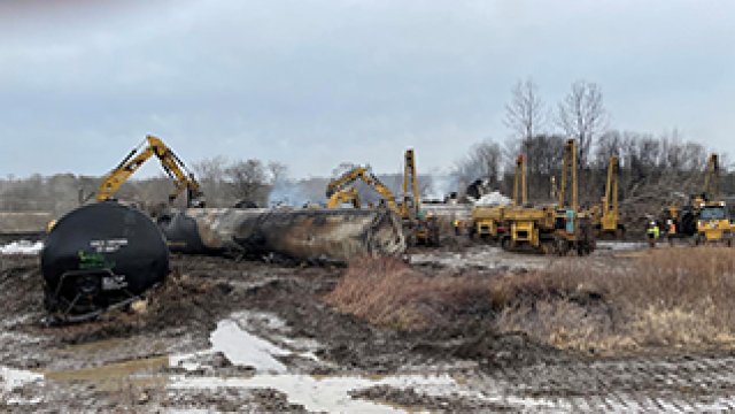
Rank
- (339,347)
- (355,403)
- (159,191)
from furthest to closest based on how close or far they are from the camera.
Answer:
(159,191)
(339,347)
(355,403)

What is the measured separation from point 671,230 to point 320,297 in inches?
755

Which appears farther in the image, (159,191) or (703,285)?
(159,191)

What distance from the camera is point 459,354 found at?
6.06 meters

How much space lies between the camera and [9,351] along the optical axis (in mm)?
6629

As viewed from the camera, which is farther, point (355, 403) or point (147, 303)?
point (147, 303)

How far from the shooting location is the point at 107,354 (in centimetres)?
646

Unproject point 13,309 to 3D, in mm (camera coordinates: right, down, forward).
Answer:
(-5997, 1740, 8898)

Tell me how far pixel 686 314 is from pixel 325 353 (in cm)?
505

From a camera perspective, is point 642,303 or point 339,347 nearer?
point 339,347

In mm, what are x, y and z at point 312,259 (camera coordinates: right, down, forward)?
(-1355, 1298, 13055)

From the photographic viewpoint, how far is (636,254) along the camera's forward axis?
1767cm

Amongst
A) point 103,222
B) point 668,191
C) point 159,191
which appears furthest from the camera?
point 159,191

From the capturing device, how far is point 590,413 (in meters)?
4.45

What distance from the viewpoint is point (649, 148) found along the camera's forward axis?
56.7m

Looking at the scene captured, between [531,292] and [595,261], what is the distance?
7.80m

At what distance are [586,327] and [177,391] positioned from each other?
5128 millimetres

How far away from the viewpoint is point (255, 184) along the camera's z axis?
5797 cm

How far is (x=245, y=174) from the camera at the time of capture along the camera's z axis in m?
61.2

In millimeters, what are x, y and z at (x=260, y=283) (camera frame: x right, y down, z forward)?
(-2224, 1582, 10891)

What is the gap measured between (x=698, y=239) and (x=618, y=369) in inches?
748

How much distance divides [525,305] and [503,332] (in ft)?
5.20

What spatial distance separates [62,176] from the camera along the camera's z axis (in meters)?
62.5
